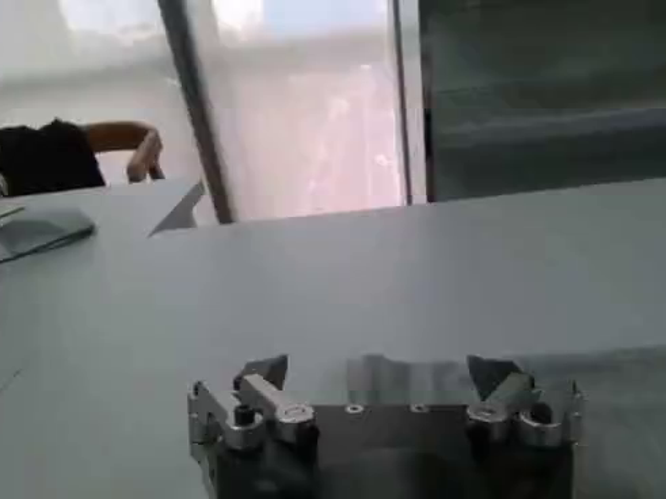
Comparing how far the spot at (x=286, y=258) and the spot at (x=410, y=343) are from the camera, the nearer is the spot at (x=410, y=343).
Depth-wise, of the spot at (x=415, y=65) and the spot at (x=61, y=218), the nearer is the spot at (x=61, y=218).
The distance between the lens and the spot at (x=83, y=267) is 44.2 centimetres.
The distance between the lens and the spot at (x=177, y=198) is 59.1 centimetres.
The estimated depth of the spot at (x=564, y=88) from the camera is 112.2 centimetres.
